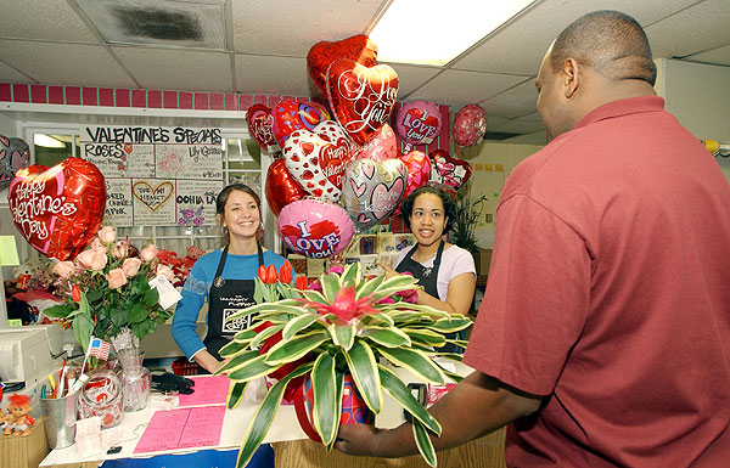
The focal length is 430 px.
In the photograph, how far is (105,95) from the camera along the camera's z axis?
378 centimetres

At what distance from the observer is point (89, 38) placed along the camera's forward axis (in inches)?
104

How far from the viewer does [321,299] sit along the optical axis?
2.75ft

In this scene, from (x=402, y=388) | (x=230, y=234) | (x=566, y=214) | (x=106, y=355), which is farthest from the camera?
(x=230, y=234)

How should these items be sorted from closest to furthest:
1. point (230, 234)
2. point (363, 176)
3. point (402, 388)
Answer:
point (402, 388)
point (230, 234)
point (363, 176)

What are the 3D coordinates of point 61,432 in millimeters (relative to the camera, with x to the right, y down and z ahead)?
(-820, 536, 1164)

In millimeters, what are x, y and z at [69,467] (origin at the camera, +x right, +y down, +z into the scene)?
(-751, 595, 1097)

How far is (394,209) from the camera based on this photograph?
2871 mm

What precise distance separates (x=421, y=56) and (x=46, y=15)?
87.5 inches

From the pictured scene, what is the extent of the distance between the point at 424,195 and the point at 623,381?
1820 mm

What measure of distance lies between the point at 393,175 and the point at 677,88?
2095mm

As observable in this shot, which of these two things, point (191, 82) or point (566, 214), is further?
point (191, 82)

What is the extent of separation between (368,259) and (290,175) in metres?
1.30

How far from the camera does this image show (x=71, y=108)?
3629 mm

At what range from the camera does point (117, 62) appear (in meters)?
3.10

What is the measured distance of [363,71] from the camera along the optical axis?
2.55 metres

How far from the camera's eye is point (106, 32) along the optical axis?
8.37 ft

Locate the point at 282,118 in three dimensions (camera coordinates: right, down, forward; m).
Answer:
(-0.54, -0.76, 2.83)

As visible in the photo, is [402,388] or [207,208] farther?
[207,208]

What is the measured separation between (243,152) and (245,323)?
8.91 ft

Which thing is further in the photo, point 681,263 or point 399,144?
point 399,144

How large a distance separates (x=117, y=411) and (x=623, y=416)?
1288 mm

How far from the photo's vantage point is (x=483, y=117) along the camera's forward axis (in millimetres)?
4176
